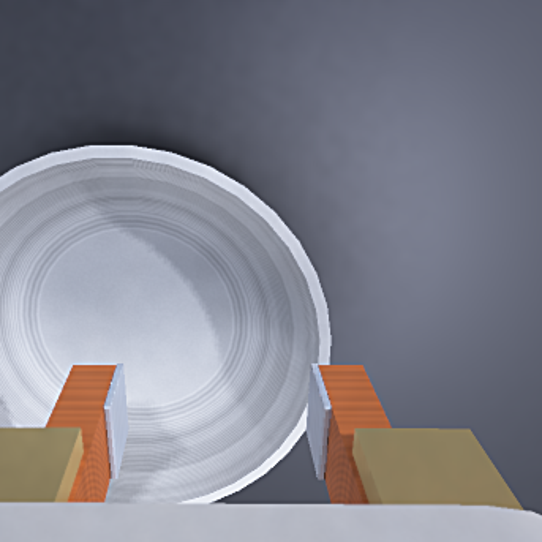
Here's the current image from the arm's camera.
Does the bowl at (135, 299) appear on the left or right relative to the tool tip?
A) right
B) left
B)
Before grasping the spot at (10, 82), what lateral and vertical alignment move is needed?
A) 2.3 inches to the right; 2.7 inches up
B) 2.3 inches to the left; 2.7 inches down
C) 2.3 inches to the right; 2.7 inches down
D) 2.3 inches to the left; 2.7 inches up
D)
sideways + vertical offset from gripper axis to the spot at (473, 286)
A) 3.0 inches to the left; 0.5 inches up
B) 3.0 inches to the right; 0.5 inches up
B)
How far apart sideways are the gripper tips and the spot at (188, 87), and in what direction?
0.3 inches to the left
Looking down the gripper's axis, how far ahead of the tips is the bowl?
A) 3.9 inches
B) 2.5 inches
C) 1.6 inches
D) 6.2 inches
C)
